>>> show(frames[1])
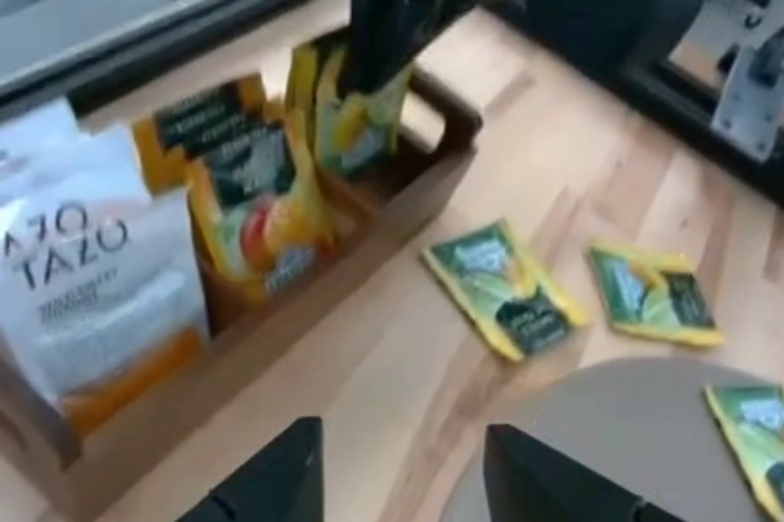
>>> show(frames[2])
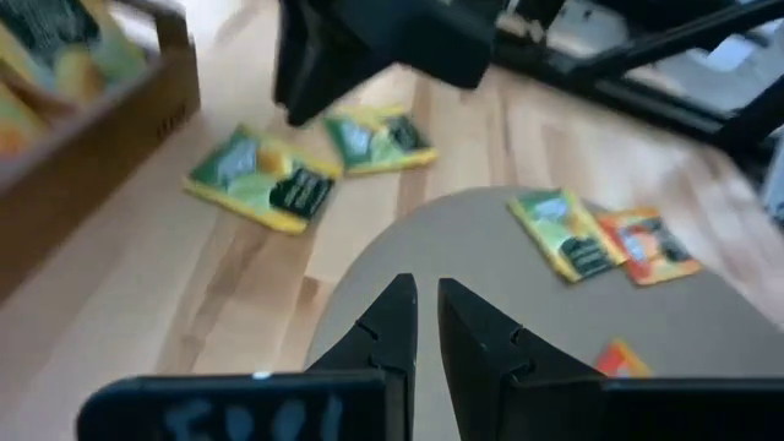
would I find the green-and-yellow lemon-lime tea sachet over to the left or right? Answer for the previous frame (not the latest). right
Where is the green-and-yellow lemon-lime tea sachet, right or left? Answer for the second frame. left
